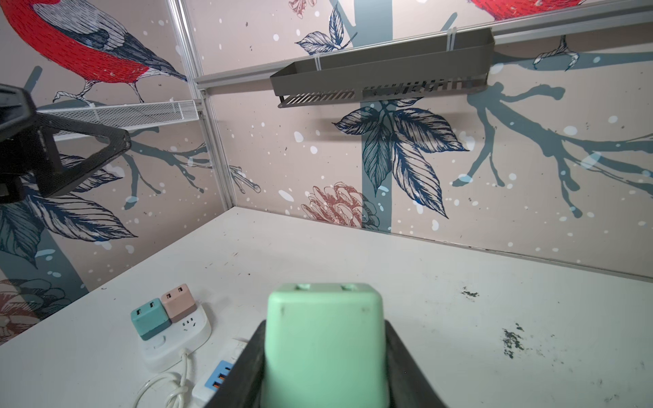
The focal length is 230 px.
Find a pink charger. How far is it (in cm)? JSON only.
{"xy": [178, 301], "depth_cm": 38.9}
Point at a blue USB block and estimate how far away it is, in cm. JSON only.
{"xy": [150, 320], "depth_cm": 36.6}
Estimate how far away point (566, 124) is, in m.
0.43
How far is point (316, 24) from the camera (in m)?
0.56
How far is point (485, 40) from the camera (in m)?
0.39
